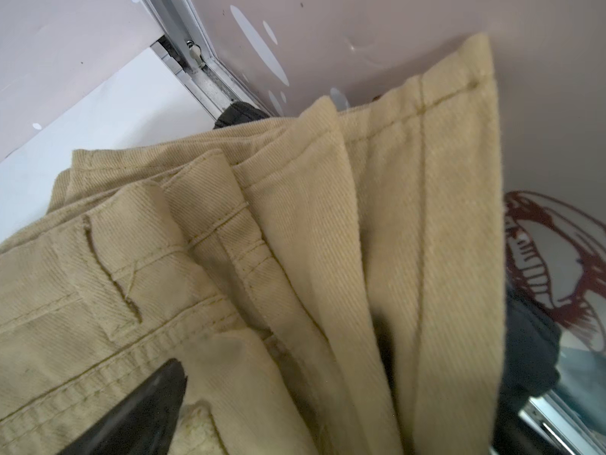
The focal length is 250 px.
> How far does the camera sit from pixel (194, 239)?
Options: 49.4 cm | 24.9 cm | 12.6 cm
12.6 cm
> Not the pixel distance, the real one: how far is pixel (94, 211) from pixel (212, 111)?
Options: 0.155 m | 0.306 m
0.155 m
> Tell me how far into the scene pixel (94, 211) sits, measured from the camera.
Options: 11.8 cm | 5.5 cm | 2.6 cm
11.8 cm
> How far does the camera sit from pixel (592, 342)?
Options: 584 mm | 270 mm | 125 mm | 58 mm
125 mm
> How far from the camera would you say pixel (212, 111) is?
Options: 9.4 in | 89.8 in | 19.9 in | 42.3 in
9.4 in
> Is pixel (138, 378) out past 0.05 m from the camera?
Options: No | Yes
Yes
